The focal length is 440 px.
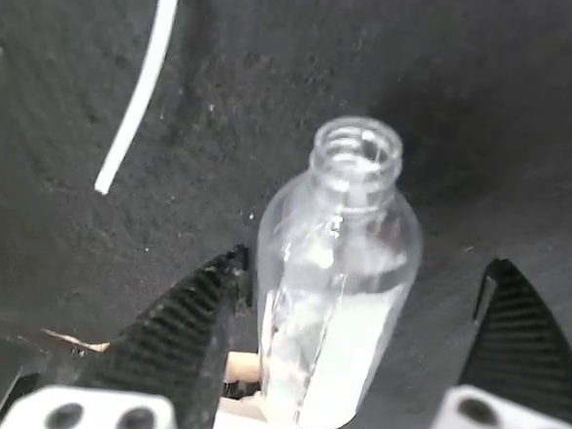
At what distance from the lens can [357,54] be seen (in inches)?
4.14

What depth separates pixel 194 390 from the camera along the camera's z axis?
86 mm

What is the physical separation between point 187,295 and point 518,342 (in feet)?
0.245

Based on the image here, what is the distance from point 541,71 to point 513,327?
0.191 feet

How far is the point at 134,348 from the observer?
93 mm

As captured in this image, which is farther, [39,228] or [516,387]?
[39,228]

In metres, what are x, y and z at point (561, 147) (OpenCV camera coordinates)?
(0.071, -0.017, 0.114)

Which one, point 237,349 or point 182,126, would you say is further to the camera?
point 237,349

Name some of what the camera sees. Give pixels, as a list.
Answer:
- clear uncapped bottle (340,266)

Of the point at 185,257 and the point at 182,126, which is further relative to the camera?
the point at 185,257

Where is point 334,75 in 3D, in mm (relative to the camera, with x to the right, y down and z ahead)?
(12, -35, 109)

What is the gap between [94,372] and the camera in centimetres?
8.6

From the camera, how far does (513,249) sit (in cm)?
14.3

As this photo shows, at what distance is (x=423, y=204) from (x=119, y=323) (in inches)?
6.12

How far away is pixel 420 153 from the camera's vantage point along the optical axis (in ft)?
0.400

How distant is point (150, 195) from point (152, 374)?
0.243ft

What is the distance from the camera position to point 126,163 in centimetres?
14.0

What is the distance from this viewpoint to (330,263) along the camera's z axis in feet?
0.353
